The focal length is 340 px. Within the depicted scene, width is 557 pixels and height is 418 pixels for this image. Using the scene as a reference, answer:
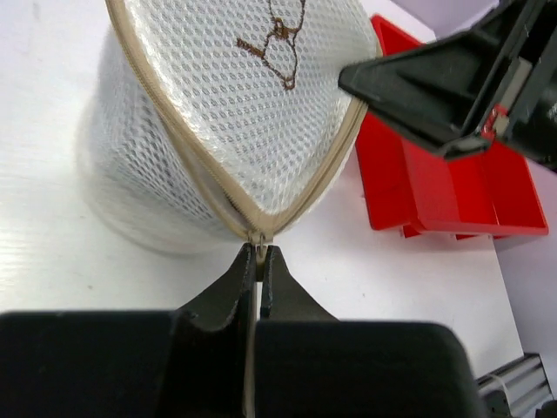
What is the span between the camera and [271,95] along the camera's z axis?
5.75 inches

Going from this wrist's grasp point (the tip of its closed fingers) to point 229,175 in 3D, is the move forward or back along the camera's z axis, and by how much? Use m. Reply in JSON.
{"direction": "back", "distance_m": 0.024}

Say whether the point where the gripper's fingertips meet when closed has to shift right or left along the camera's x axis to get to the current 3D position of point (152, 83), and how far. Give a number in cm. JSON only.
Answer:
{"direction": "left", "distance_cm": 3.6}

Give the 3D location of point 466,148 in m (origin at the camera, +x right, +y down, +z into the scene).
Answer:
(0.116, -0.039, 0.208)

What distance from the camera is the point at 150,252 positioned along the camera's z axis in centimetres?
26.6

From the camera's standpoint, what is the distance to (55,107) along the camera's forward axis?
0.25 meters

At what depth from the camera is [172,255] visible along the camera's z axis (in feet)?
0.91

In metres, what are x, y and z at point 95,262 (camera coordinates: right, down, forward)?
(-0.130, 0.037, 0.242)

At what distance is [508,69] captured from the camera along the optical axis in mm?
186

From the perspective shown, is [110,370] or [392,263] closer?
[110,370]

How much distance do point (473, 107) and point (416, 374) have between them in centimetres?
20.6

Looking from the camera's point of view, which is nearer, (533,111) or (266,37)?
(266,37)

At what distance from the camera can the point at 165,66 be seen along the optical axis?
0.12m

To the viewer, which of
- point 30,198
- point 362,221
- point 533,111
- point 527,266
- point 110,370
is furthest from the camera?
point 527,266

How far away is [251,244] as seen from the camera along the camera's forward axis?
0.14 meters

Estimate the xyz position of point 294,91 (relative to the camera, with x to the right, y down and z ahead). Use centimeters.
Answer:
(0.8, -5.5, 15.6)

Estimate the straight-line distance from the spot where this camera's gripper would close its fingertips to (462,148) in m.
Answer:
0.15

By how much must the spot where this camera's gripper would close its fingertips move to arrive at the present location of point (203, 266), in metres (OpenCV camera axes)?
(-0.057, 0.029, 0.140)

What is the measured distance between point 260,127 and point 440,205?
0.51 m

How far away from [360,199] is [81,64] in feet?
1.09

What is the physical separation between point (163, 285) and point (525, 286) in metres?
0.69

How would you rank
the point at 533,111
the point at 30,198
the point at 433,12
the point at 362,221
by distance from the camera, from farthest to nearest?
the point at 433,12 > the point at 362,221 > the point at 30,198 > the point at 533,111

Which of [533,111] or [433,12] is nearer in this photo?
[533,111]

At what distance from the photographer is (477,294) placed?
22.03 inches

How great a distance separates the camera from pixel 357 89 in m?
0.21

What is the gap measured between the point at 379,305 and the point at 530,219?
0.43 metres

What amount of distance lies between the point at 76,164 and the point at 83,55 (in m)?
0.10
